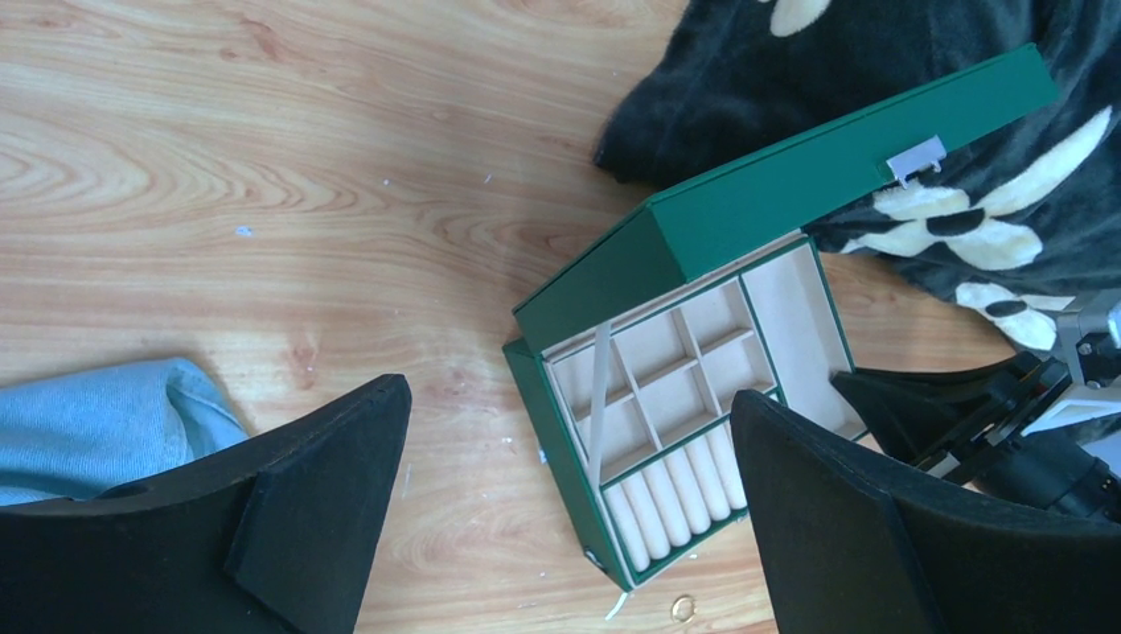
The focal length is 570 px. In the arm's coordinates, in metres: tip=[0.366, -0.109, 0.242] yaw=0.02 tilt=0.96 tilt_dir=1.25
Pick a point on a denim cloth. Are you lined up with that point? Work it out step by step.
Denim cloth: at (106, 425)
Spot straight below the gripper: (410, 352)
Error right in the image ≈ -0.145 m
Error up in the image ≈ -0.033 m
Image right, in the arm's axes = (cos(yaw), sin(yaw)) = (cos(0.02), sin(0.02)) = (1.000, 0.020)
Image up, in the arm's axes = (-sin(yaw), cos(yaw)) = (-0.020, 1.000)
Move = error right × image right + error up × image up = -0.145 × (1.000, 0.020) + (-0.033) × (-0.020, 1.000) = (-0.144, -0.036) m
Target = tip + move = (0.366, -0.109) + (-0.144, -0.036) = (0.222, -0.145) m
Length of the move = √((-0.144)² + (-0.036)²) = 0.148 m
Lined up (within 0.02 m)? 0.148 ≥ 0.02, so no
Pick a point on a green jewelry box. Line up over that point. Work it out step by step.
Green jewelry box: at (726, 344)
Spot straight below the gripper: (410, 352)
Error right in the image ≈ 0.203 m
Error up in the image ≈ 0.009 m
Image right, in the arm's axes = (cos(yaw), sin(yaw)) = (cos(0.02), sin(0.02)) = (1.000, 0.020)
Image up, in the arm's axes = (-sin(yaw), cos(yaw)) = (-0.020, 1.000)
Move = error right × image right + error up × image up = 0.203 × (1.000, 0.020) + 0.009 × (-0.020, 1.000) = (0.203, 0.013) m
Target = tip + move = (0.366, -0.109) + (0.203, 0.013) = (0.569, -0.096) m
Length of the move = √(0.203² + 0.013²) = 0.203 m
Lined up before moving (within 0.02 m)? 0.203 ≥ 0.02, so no
